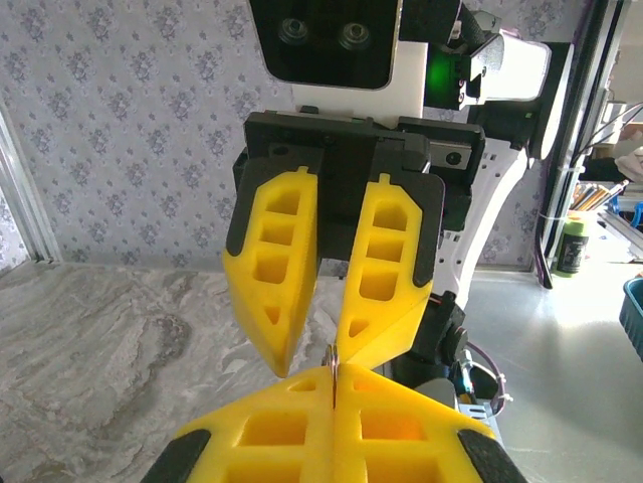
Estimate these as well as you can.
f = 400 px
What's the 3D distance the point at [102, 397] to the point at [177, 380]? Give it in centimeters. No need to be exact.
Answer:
Just about 9 cm.
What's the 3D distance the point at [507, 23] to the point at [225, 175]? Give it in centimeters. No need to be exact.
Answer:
Just about 54 cm.
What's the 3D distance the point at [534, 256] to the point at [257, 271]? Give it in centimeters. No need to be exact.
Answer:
Just about 72 cm.
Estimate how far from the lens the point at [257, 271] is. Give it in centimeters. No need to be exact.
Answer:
It's 13 cm away.
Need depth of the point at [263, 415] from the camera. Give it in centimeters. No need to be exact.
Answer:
About 7 cm.
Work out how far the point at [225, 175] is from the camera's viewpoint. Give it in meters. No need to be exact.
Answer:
Looks like 0.75 m.
